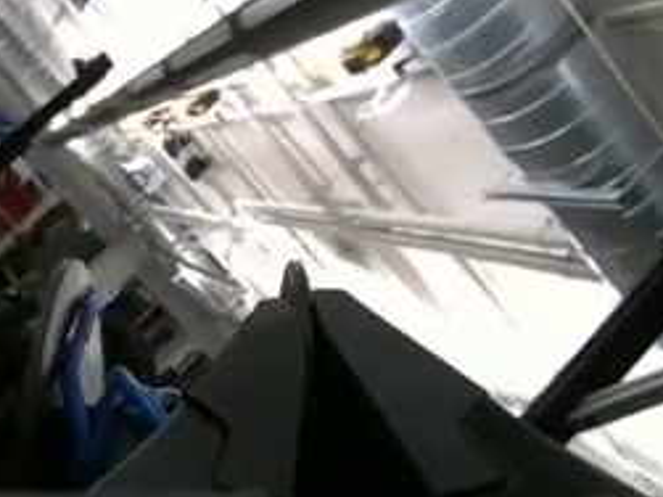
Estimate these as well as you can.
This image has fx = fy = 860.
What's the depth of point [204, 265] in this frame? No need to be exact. 5.30 meters
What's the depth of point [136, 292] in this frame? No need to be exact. 5.28 meters
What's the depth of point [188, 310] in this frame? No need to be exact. 5.32 meters
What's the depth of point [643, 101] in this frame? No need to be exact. 2.85 meters
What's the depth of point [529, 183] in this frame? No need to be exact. 3.05 meters
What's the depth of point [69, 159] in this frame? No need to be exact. 5.19 meters
